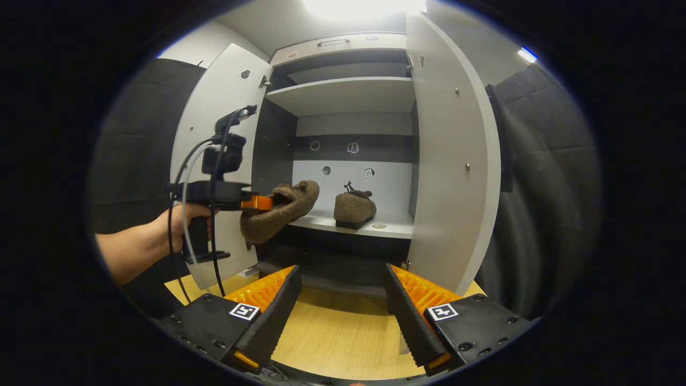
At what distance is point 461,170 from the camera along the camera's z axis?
15.2 centimetres

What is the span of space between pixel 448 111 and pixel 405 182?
0.517 m

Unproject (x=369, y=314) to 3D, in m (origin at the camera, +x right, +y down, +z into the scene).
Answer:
(0.079, 0.407, 0.408)

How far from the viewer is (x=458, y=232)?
152mm

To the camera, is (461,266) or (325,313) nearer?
(461,266)

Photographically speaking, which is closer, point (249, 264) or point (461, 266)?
point (461, 266)

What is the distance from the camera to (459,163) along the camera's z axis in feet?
0.515

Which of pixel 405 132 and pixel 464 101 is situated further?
pixel 405 132

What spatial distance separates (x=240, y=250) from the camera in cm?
41.8

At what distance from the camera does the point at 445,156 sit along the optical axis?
0.199 metres

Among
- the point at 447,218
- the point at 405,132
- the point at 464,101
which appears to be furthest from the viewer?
the point at 405,132

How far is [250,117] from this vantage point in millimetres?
421

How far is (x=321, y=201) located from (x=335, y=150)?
260 mm

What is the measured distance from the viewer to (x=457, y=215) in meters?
0.160

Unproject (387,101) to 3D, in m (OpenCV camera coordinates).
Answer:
(0.159, -0.401, 0.526)

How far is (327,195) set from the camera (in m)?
0.746

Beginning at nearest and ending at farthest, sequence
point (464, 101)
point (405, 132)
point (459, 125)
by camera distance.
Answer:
point (464, 101) < point (459, 125) < point (405, 132)

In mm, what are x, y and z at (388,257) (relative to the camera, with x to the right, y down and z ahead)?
(173, 263, 610)

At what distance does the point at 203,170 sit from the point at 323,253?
0.529m

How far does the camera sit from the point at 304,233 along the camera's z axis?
2.437ft

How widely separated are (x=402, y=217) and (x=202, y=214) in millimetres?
547

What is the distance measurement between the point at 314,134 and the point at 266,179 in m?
0.331

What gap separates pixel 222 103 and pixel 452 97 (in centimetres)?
49.7
